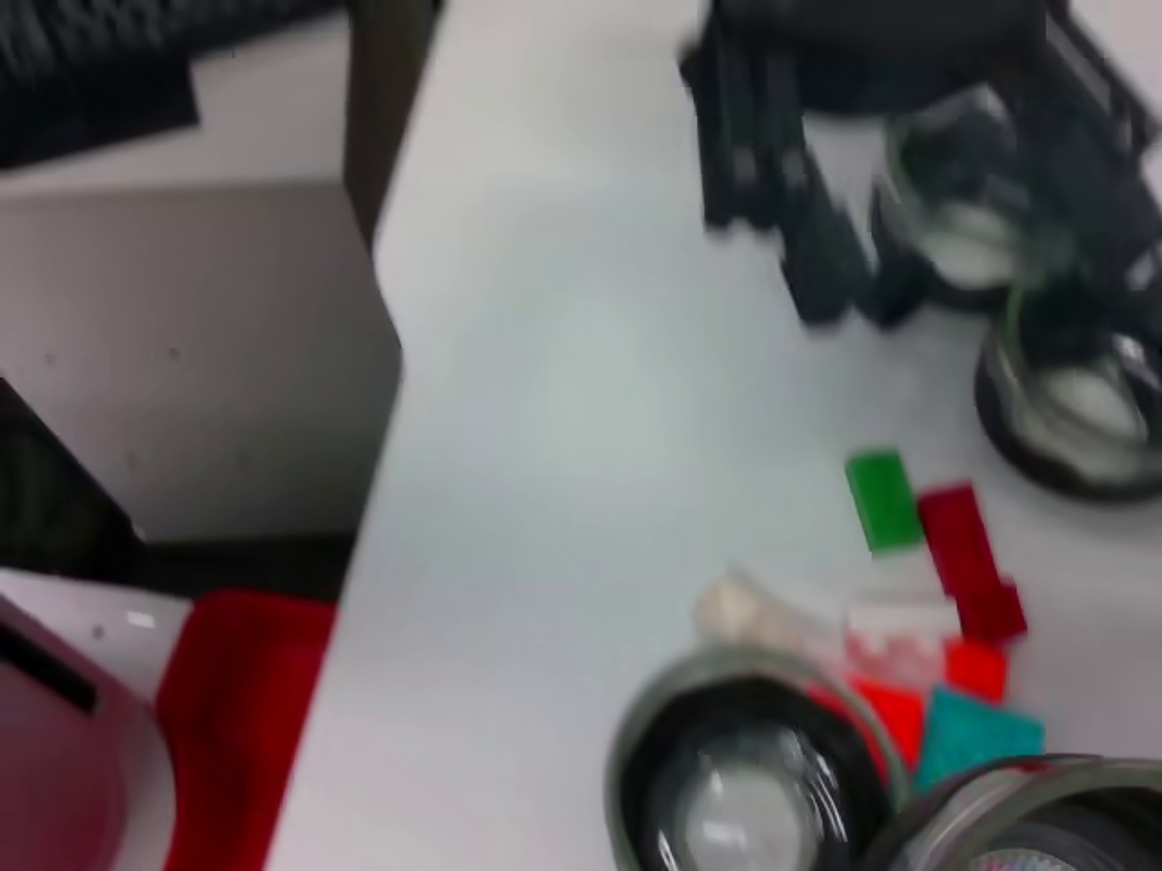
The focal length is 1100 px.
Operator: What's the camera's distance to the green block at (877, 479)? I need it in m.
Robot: Its depth is about 0.35 m.
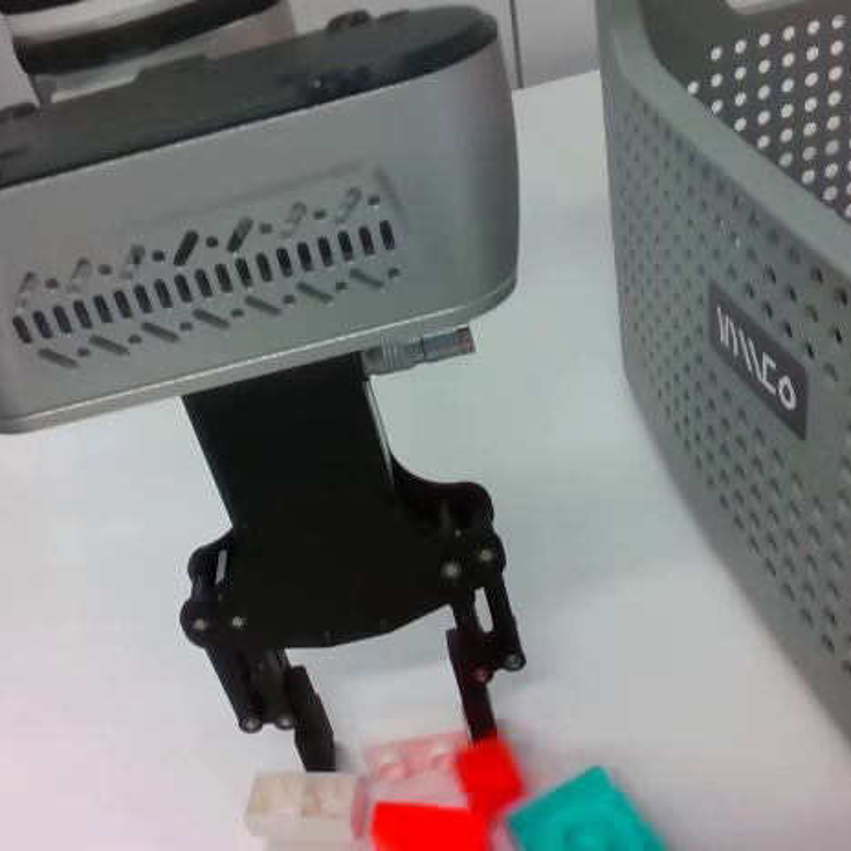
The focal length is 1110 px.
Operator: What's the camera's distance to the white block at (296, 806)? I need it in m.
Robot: Its depth is about 0.31 m.
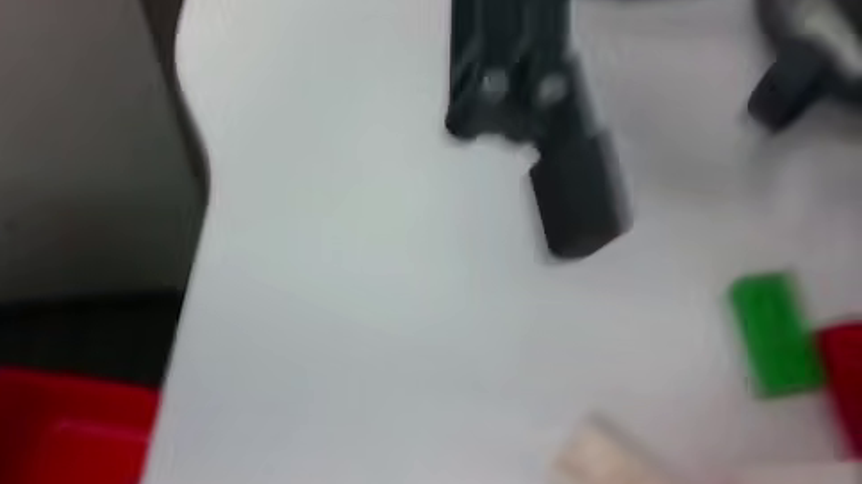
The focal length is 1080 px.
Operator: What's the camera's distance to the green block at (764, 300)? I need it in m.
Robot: Its depth is about 0.30 m.
